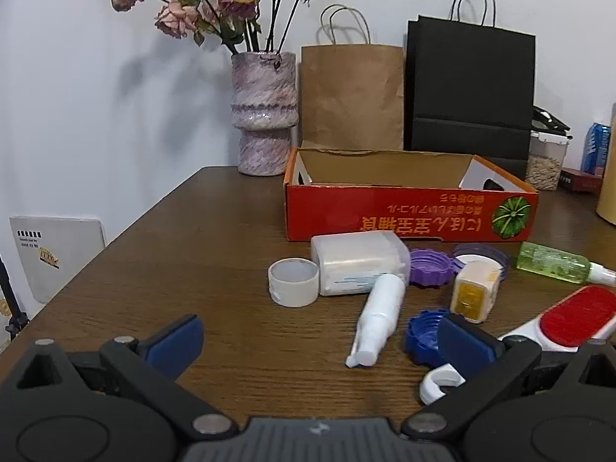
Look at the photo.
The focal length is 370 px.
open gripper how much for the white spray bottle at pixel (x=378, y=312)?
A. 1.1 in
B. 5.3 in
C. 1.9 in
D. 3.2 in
A
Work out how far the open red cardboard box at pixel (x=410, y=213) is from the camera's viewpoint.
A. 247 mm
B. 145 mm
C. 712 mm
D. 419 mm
D
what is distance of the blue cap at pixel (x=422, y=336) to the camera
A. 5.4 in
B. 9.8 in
B
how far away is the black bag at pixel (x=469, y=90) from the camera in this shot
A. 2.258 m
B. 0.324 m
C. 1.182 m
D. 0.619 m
D
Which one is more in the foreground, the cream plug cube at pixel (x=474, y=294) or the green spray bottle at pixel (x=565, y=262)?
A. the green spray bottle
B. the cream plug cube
B
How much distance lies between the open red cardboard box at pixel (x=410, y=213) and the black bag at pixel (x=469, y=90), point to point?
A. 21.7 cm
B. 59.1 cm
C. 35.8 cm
C
